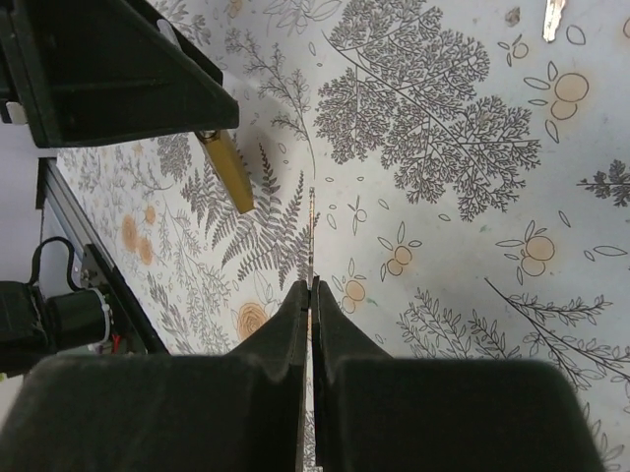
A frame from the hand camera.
Query: Give me the depth of point 439,197.
A: 17.6 centimetres
B: 27.0 centimetres
Result: A
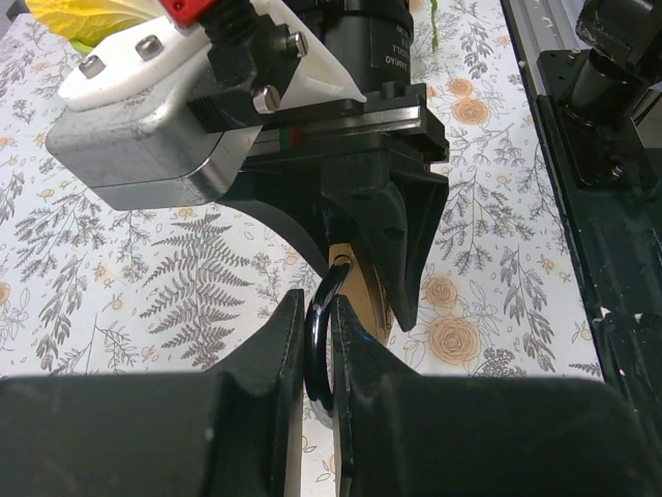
Query: Give me the depth of point 71,247.
A: 39.2 centimetres
B: 22.0 centimetres
Result: A
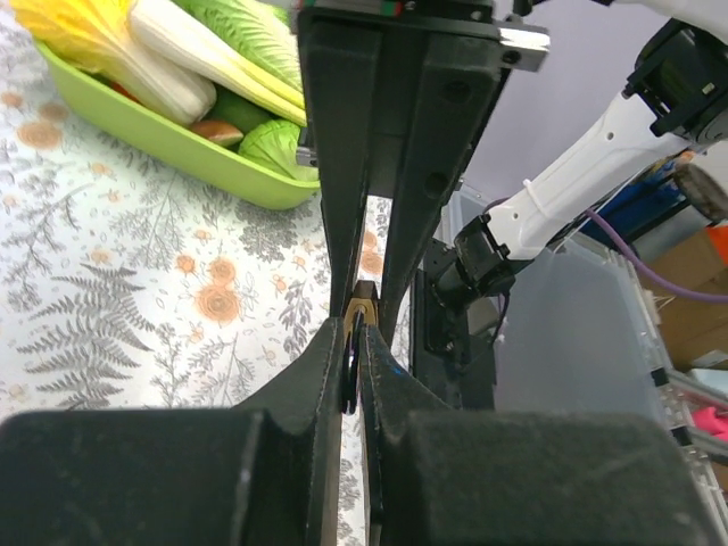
Query: Give me the depth of point 622,197.
A: 501.5 centimetres
B: 240.5 centimetres
Result: B
